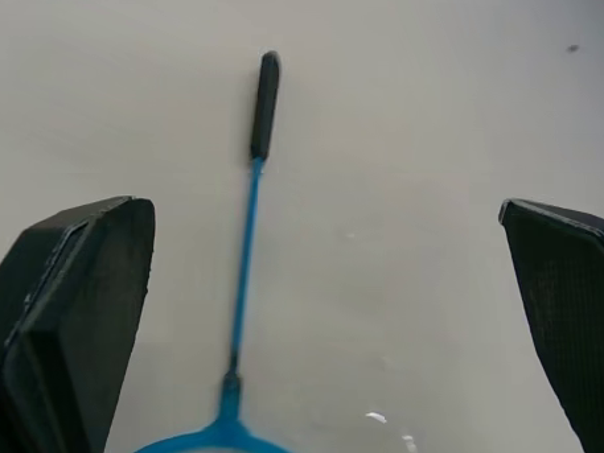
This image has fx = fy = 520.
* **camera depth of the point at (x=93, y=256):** 6.8 cm
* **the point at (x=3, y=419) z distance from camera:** 5.7 cm
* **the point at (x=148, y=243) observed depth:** 9.6 cm
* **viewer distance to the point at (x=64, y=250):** 6.8 cm
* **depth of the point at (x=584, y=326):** 7.4 cm
